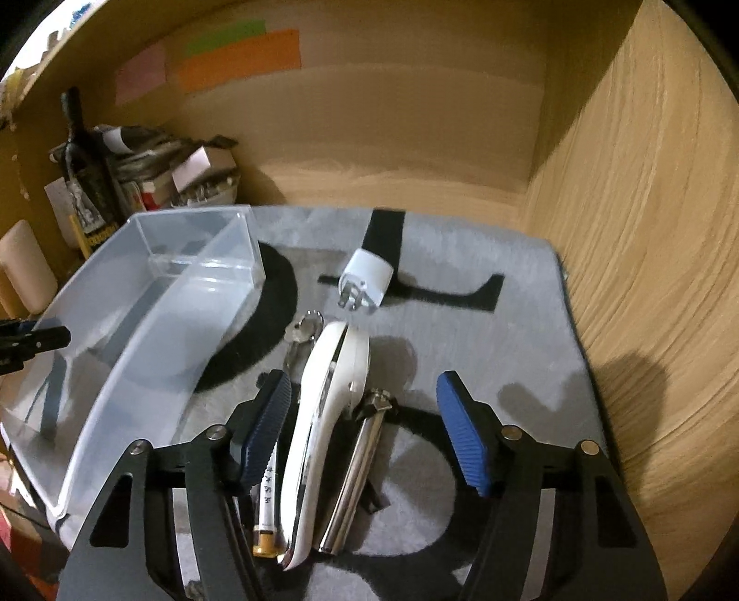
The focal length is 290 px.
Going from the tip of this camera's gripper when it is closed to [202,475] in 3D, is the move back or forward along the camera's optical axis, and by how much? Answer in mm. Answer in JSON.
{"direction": "back", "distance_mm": 75}

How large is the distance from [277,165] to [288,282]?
0.22 metres

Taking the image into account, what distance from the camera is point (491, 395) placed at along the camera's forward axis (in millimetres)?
176

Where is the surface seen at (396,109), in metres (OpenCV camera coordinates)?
(0.043, -0.249, 0.296)

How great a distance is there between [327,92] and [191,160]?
0.668 feet

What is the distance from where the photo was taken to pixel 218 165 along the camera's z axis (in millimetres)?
325

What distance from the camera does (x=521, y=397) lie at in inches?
6.78

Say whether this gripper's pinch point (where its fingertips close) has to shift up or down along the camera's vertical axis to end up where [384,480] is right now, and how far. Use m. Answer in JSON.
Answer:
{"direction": "down", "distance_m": 0.061}

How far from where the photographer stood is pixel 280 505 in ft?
0.37

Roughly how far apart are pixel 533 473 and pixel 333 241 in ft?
0.94

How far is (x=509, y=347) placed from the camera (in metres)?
0.20

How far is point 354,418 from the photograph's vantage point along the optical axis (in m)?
0.16

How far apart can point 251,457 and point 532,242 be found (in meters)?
0.31

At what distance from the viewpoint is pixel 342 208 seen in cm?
35.3

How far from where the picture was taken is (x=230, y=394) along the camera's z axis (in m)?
0.18

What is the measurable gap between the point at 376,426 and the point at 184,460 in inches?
4.46

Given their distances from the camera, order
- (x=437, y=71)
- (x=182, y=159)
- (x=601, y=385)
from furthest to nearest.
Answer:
1. (x=182, y=159)
2. (x=437, y=71)
3. (x=601, y=385)

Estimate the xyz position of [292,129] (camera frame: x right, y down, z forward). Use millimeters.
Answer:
(-97, -245, 330)

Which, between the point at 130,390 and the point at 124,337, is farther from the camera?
the point at 124,337

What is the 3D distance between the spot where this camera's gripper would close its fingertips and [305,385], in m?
0.04

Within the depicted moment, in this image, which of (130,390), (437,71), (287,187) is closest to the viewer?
(130,390)

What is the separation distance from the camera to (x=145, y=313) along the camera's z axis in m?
0.23

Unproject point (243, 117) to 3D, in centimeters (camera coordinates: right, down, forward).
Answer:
(-17.2, -27.3, 32.0)

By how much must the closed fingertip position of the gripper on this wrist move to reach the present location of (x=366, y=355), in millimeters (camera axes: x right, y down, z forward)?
(1, -8, 37)

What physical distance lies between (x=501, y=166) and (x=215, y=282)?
365 millimetres

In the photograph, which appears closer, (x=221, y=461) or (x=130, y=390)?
(x=221, y=461)

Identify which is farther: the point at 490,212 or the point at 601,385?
the point at 490,212
